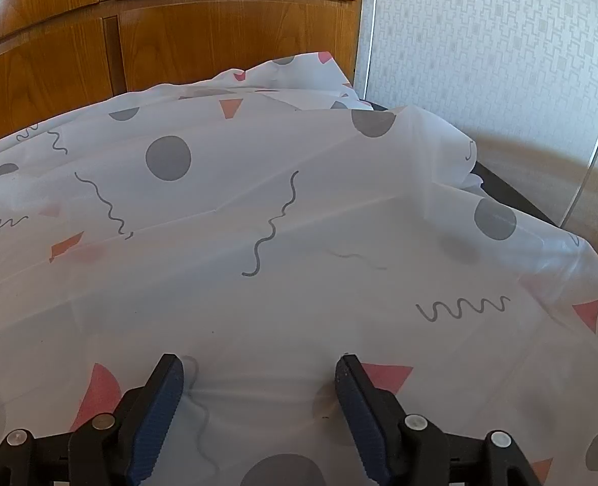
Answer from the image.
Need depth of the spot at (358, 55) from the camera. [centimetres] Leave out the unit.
47.5
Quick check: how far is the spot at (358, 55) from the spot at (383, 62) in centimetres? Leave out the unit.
5.6
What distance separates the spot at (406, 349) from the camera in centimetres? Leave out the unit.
12.7
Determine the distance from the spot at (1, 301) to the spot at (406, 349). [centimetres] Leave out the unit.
21.8
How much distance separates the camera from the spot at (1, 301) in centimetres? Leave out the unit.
11.5
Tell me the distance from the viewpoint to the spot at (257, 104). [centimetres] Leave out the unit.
29.2
